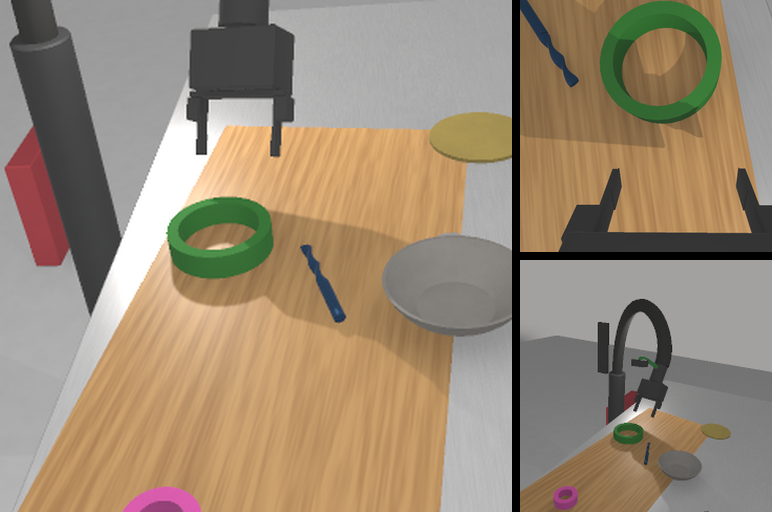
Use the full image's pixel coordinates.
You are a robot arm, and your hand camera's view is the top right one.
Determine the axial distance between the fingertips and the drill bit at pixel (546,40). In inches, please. About 4.2 inches along the axis.
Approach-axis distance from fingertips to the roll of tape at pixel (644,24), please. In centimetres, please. Around 9.8 centimetres to go.
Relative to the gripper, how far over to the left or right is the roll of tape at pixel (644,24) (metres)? About 0.030 metres to the left, I think.
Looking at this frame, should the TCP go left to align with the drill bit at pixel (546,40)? yep
